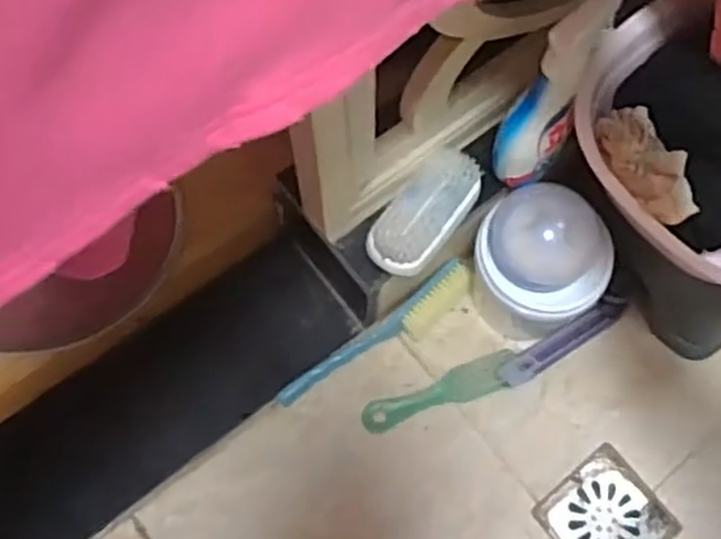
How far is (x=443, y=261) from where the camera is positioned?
0.804 m

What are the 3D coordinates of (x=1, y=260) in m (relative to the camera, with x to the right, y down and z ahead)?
(-0.123, -0.004, 0.282)

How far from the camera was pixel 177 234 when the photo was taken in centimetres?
84.6

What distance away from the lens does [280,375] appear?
2.615 ft

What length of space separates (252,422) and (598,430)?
343 mm

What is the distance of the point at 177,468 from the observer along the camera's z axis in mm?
767

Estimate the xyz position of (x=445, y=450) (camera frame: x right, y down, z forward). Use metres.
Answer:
(0.085, 0.177, 0.785)

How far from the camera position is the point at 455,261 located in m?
0.807

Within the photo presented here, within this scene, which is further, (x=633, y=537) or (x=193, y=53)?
(x=633, y=537)

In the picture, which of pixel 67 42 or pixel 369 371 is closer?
pixel 67 42

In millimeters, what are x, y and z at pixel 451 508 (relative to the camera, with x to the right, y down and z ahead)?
(89, 229, 771)

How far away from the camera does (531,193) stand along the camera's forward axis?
67.6 cm

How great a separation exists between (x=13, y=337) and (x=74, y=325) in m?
0.056

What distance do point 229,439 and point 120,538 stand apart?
0.125m

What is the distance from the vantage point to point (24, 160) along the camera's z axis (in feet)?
0.860

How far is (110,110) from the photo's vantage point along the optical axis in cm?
28.0

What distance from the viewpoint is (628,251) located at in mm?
789

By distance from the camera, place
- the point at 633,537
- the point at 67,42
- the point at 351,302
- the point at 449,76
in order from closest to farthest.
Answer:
the point at 67,42 → the point at 449,76 → the point at 633,537 → the point at 351,302

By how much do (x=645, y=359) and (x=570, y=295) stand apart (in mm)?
162

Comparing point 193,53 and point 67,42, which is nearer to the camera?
point 67,42

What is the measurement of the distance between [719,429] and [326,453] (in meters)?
0.394

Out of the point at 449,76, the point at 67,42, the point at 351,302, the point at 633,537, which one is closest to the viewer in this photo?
the point at 67,42

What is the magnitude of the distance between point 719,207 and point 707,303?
147mm
